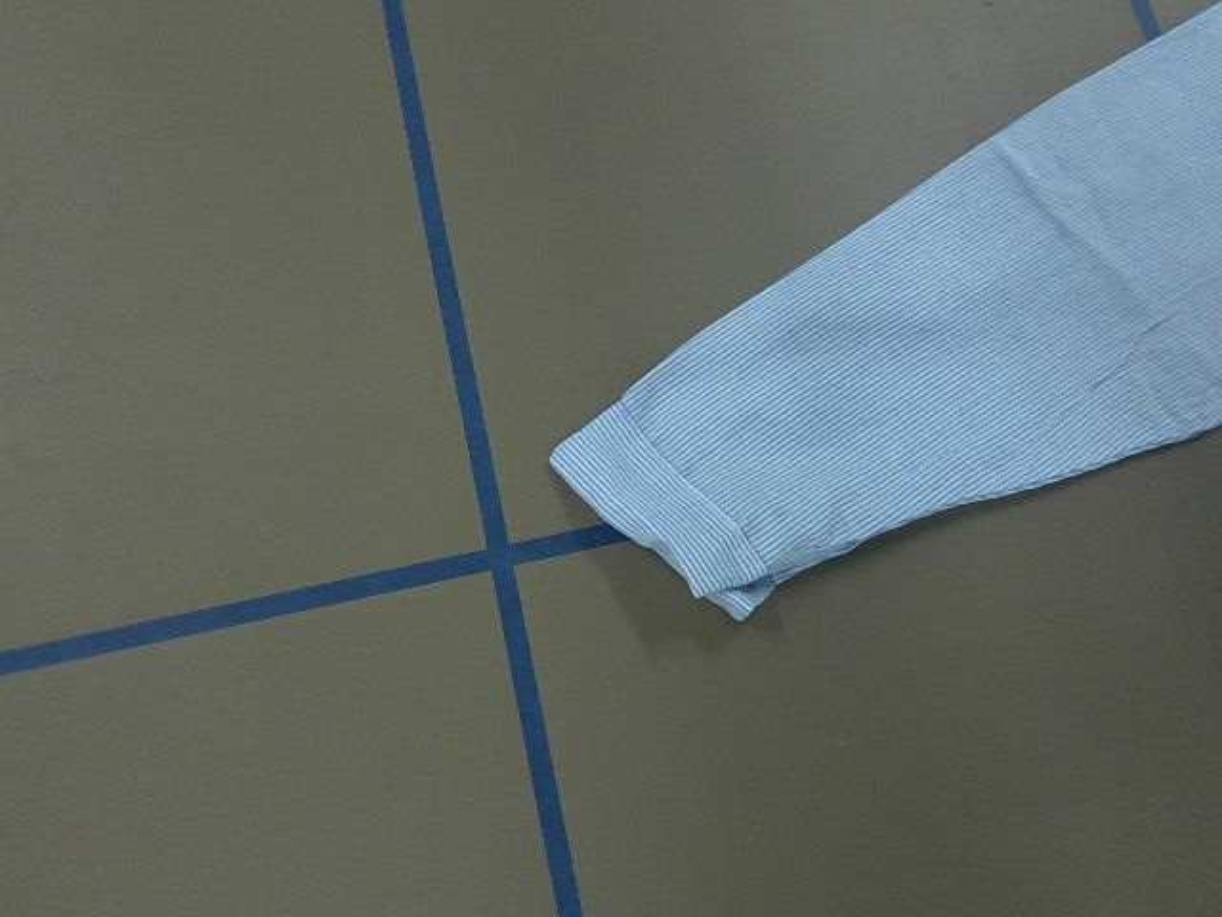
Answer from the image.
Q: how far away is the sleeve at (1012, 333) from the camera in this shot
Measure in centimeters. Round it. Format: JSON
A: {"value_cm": 44}
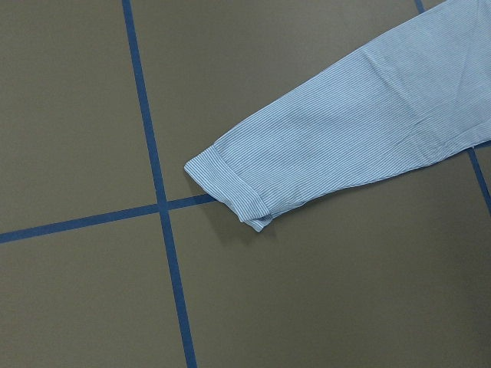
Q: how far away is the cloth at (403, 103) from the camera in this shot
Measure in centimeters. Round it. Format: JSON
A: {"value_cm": 47}
